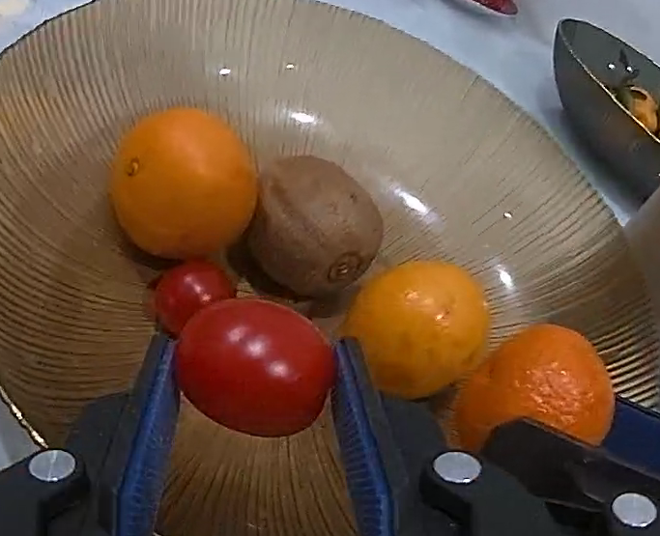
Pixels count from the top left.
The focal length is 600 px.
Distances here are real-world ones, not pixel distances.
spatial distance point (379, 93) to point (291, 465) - 19 cm
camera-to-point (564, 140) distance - 51 cm
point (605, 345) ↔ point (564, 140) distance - 32 cm
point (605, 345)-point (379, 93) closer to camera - Point (605, 345)
